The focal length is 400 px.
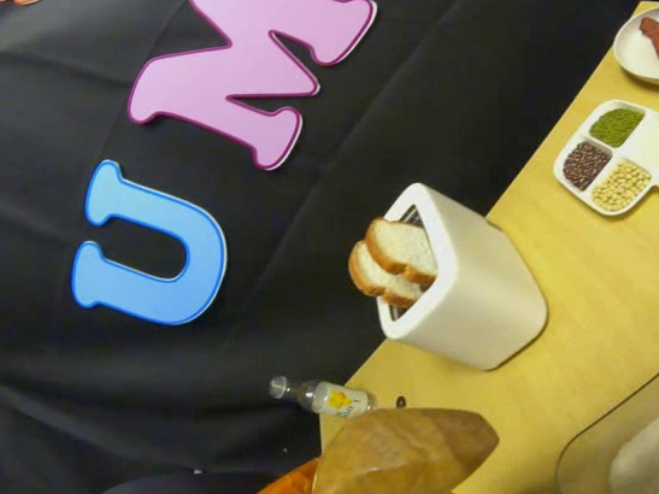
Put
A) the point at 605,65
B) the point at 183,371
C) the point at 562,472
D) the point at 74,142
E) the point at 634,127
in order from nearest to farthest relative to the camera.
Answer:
the point at 562,472
the point at 634,127
the point at 605,65
the point at 74,142
the point at 183,371

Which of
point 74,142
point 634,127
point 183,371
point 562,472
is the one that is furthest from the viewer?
point 183,371

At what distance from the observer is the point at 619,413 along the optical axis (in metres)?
0.245

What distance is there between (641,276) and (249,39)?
62.7cm

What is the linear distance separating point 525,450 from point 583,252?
265 millimetres

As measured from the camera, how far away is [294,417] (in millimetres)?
848

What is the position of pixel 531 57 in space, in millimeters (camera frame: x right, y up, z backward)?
(345, 394, -539)

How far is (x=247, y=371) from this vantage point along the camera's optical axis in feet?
2.505

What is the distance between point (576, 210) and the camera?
41.7cm

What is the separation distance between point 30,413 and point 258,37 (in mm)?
1158

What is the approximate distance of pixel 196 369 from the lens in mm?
751

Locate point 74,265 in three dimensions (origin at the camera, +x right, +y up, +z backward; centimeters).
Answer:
(-49.9, -2.5, -63.7)

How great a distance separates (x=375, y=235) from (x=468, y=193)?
0.316 meters

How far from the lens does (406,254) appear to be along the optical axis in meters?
0.387

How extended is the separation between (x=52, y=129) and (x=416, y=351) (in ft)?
2.585

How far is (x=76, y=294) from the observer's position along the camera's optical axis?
0.657 m

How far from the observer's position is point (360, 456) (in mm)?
77

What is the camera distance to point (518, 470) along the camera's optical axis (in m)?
0.313

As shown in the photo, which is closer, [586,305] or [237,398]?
[586,305]

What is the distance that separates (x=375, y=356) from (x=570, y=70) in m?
0.751

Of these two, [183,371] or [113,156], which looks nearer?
[113,156]

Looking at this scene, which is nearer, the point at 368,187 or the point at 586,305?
the point at 586,305

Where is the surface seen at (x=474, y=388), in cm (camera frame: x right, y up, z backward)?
(19.1, -20.8, -45.4)
